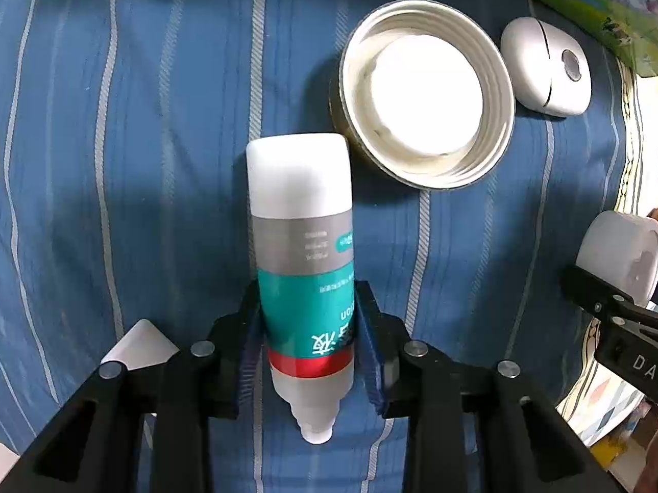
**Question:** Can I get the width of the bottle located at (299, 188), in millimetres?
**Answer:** roughly 30 mm

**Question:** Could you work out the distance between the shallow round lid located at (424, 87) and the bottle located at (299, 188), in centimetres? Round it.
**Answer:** Estimated: 5 cm.

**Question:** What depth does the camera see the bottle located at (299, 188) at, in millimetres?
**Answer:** Its depth is about 89 mm.

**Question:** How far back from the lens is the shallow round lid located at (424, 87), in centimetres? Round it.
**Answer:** Looks like 9 cm.

